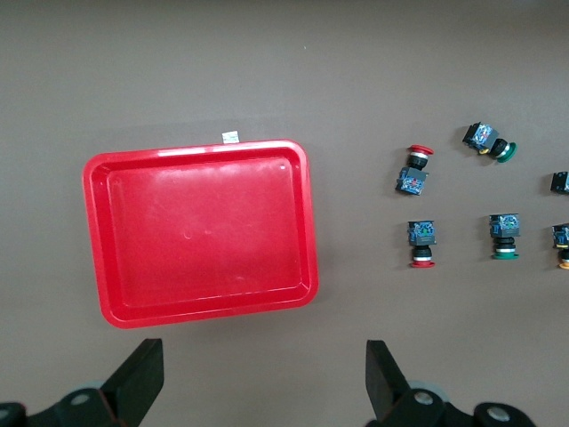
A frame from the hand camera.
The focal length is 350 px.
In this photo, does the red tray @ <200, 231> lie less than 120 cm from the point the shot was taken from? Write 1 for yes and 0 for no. 1
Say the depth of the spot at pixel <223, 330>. 58.9 cm.
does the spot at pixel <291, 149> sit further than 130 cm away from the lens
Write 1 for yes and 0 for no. 0
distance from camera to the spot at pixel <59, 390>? 57.1 cm.
